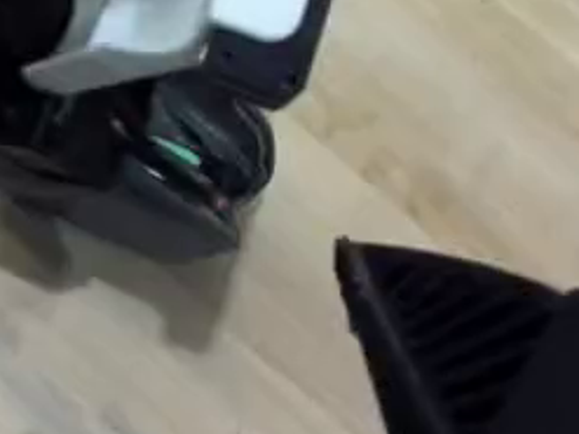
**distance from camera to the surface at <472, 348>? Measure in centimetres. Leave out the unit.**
14.5

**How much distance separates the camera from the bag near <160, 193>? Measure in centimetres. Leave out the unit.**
46.5

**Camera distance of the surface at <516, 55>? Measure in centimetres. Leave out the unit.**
64.8

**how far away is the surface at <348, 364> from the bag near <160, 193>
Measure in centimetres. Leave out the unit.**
16.3

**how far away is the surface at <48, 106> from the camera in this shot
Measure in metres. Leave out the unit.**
0.330

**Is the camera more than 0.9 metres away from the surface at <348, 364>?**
no

